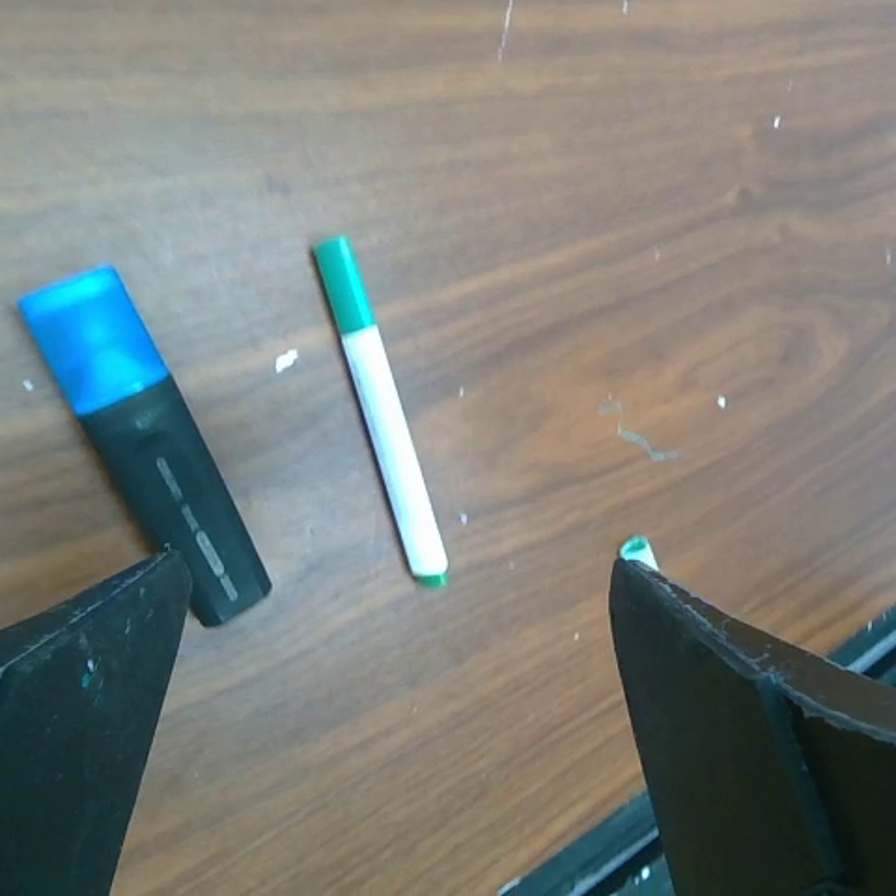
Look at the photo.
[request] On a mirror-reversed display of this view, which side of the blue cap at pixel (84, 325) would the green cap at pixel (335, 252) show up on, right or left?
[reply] left
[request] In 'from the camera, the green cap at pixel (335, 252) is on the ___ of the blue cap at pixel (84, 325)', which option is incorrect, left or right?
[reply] left
